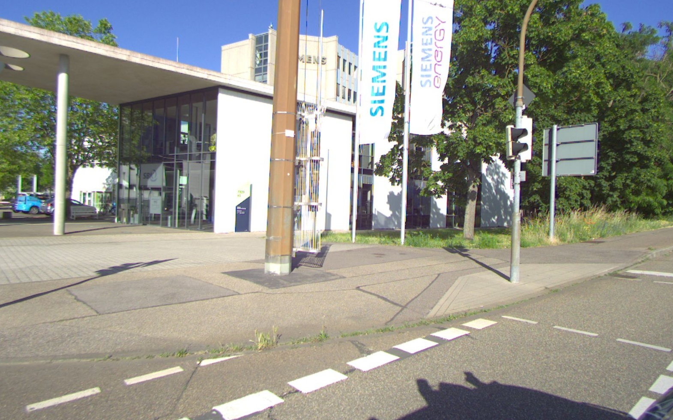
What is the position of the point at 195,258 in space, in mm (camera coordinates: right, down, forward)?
(-3624, 1187, 10755)

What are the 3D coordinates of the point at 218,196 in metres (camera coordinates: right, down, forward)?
(-6.41, -0.69, 22.77)

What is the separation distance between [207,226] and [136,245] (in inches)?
440

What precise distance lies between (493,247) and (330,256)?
5.54 m

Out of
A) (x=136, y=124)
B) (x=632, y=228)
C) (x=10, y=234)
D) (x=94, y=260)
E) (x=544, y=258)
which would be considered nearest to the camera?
(x=94, y=260)

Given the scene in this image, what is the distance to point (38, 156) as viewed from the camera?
109ft

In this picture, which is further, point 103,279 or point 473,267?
point 473,267

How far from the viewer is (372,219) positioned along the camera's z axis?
31181 mm

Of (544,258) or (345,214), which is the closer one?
(544,258)

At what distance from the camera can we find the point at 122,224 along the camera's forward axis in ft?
81.2

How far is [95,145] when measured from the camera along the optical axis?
110 ft

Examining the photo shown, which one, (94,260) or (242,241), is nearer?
(94,260)

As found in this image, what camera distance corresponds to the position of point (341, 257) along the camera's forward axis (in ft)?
34.7

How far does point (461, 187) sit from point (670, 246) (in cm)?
834

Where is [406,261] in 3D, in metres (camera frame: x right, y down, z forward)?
(1.67, 1.18, 10.27)

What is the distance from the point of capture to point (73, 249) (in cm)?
1311

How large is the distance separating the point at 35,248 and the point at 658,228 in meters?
28.0

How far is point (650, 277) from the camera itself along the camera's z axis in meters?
9.17

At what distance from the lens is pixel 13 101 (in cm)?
2951

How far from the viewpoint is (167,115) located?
2897 cm

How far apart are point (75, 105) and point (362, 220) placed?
20.9m

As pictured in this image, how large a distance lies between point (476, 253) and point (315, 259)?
4680 mm

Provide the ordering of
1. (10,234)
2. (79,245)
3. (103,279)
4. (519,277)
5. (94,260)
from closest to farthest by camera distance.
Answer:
(103,279) < (519,277) < (94,260) < (79,245) < (10,234)
